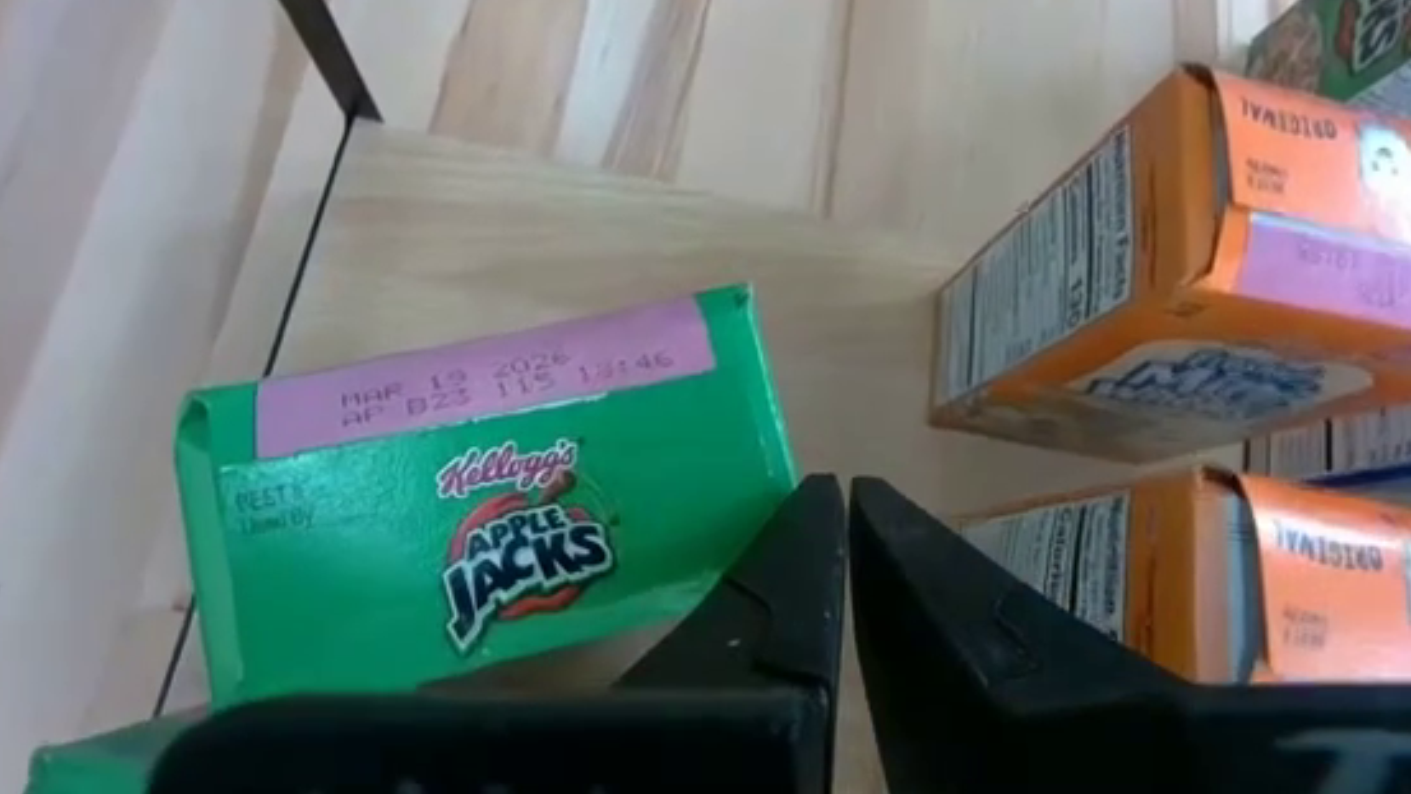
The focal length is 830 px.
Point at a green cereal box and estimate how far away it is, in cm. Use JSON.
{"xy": [473, 501], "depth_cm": 10.0}
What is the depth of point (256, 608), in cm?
9.5
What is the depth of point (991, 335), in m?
0.205
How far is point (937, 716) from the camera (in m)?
0.067
